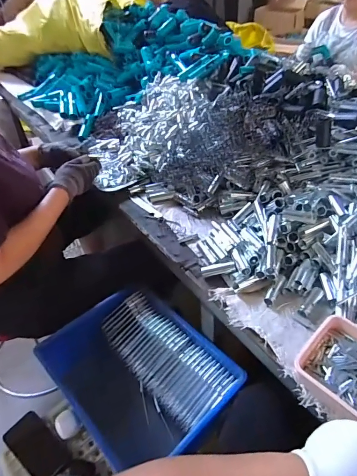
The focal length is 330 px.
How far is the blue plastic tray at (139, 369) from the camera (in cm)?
79.4
